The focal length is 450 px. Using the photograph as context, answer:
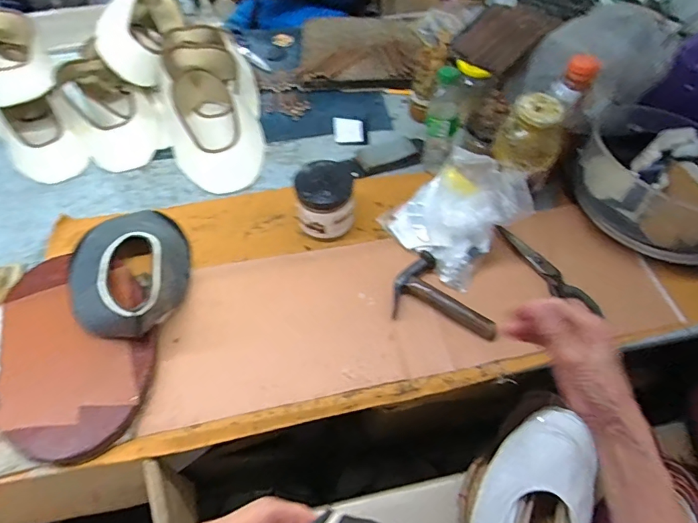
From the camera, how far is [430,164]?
2.604 feet

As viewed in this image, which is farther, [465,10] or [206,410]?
[465,10]

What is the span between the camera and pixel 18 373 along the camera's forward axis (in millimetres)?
567

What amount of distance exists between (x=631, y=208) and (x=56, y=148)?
98.7 centimetres

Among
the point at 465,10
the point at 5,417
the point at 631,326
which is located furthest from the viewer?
the point at 465,10

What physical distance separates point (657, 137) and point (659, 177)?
2.36 inches

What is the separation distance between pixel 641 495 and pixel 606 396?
8.0 cm

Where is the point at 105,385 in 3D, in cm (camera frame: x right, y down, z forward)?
(-30.3, 15.5, 55.5)

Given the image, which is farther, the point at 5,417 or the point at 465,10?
the point at 465,10

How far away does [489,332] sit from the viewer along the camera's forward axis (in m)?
0.617

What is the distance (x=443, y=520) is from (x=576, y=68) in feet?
2.341

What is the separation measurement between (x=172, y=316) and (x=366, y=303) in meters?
0.278

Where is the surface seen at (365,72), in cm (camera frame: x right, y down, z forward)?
(3.5, -41.0, 96.4)

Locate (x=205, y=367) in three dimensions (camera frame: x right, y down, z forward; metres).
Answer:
(-0.192, 0.141, 0.595)

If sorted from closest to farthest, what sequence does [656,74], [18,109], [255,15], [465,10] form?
1. [656,74]
2. [18,109]
3. [465,10]
4. [255,15]

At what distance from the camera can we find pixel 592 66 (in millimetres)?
642

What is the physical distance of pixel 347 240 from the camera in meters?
0.742

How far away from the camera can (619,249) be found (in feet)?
2.222

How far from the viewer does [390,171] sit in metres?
0.809

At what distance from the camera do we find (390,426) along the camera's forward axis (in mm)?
1116

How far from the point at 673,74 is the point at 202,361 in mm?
844

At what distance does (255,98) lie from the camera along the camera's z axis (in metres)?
0.901

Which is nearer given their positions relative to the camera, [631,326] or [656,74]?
[631,326]
